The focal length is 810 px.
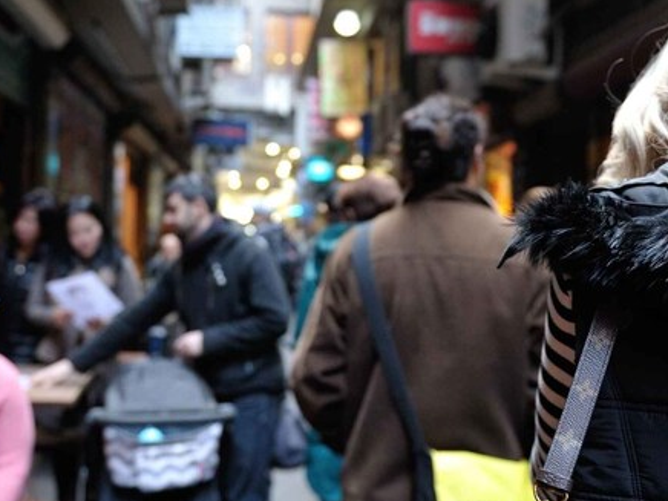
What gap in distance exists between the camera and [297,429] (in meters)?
4.66

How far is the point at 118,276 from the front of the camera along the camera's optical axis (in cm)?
570

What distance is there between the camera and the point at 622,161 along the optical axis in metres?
1.37

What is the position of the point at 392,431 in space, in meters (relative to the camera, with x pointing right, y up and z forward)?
(0.18, -0.57, 2.60)

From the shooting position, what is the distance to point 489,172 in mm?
12775

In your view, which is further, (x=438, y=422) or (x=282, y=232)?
(x=282, y=232)

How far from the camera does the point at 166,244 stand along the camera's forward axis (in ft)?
28.0

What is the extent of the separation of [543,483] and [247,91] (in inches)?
1555

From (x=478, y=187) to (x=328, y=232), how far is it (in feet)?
8.75

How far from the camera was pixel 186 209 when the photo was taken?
431cm

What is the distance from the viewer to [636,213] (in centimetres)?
111

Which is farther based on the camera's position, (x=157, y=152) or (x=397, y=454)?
(x=157, y=152)

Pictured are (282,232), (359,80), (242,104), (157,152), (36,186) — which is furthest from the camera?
(242,104)

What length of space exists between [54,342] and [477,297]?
3599mm

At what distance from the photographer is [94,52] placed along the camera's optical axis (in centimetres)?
1230

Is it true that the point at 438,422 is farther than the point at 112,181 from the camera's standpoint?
No

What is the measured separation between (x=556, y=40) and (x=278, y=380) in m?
6.51

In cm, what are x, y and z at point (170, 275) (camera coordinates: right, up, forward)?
(-90, -13, 441)

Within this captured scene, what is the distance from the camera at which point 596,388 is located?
45.4 inches

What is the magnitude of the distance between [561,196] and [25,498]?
137 inches

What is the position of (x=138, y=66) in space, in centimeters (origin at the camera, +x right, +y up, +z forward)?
(-341, 321, 1390)

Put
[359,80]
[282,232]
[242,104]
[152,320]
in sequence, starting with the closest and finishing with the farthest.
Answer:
[152,320] < [282,232] < [359,80] < [242,104]

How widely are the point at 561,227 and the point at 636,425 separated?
0.29m
